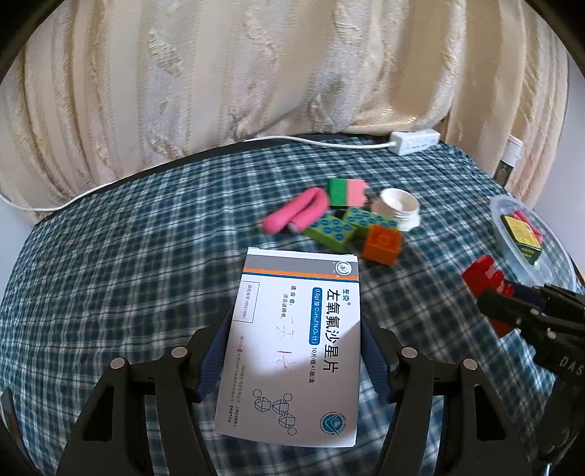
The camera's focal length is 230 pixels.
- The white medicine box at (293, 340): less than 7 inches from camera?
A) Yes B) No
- A
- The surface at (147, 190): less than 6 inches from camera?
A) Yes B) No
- B
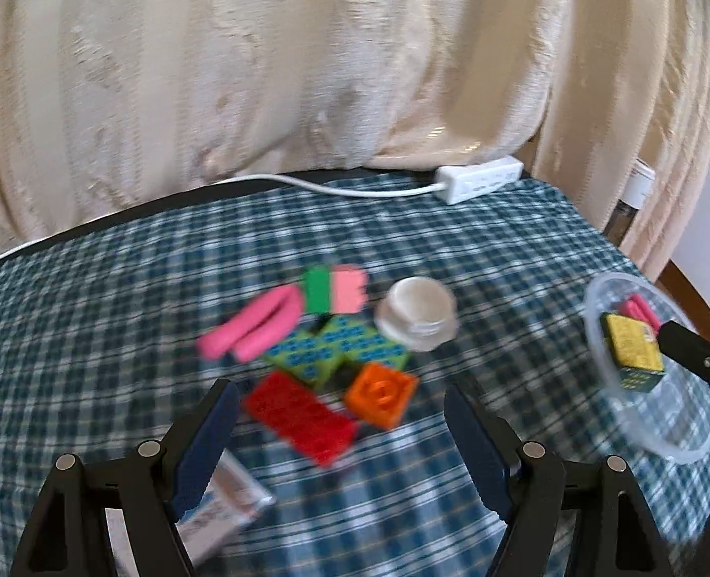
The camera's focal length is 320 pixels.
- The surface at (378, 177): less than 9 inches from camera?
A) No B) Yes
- A
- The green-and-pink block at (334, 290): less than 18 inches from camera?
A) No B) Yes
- B
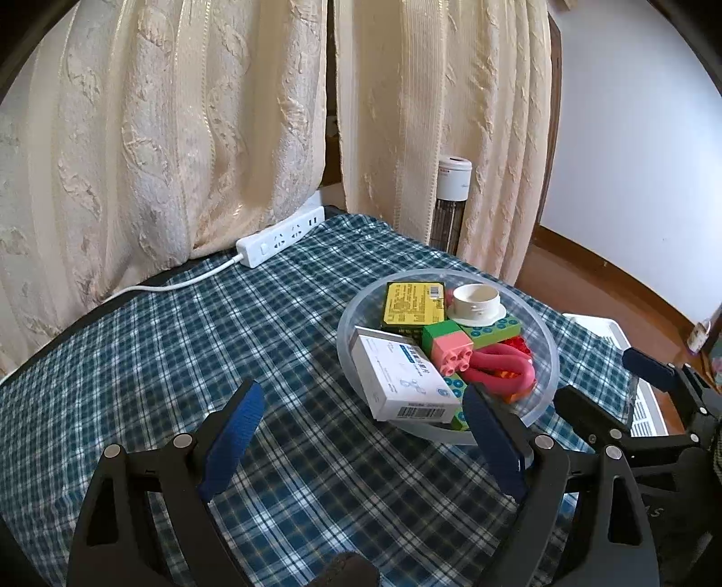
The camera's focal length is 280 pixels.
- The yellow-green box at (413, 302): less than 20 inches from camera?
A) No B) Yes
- B
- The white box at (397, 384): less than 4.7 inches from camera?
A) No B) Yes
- A
